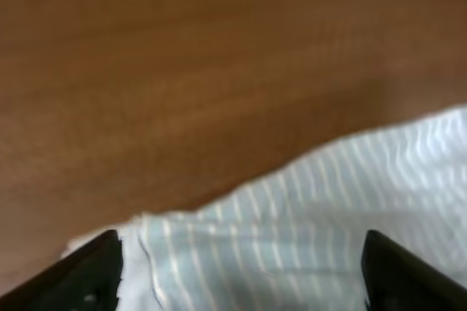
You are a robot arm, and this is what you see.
1. hmm, the pale striped garment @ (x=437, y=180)... left of my hand or right?
A) left B) right
B)
2. Does the TCP fall short of the pale striped garment after 48 millimeters along its heading?
A) Yes B) No
A)
